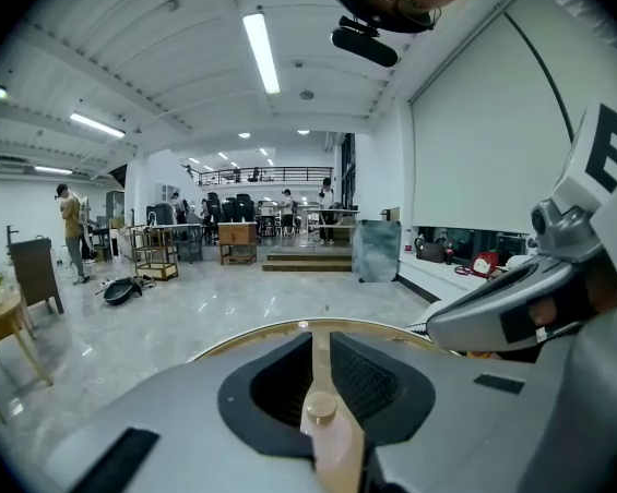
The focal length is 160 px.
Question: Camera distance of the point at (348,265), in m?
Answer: Its depth is about 2.49 metres.

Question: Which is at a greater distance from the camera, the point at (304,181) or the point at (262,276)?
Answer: It's the point at (304,181).

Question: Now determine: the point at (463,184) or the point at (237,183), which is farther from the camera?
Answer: The point at (237,183) sits farther back.

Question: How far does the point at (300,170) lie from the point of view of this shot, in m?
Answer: Roughly 4.51 metres from the viewpoint.

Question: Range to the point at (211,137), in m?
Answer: Estimated at 3.42 metres.

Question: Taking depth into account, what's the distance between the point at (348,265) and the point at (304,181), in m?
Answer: Somewhere around 3.07 metres.

